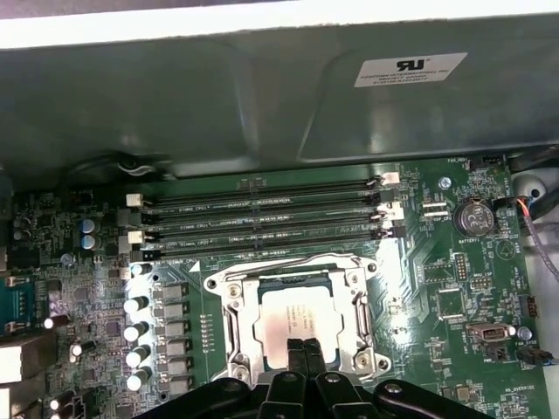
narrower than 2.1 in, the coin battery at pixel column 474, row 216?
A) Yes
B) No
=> A) Yes
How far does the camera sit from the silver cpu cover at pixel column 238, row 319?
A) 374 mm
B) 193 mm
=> B) 193 mm
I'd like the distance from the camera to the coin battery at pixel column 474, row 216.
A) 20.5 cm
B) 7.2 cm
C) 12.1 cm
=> A) 20.5 cm
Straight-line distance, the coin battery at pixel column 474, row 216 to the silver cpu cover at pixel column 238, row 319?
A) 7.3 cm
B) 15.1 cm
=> B) 15.1 cm
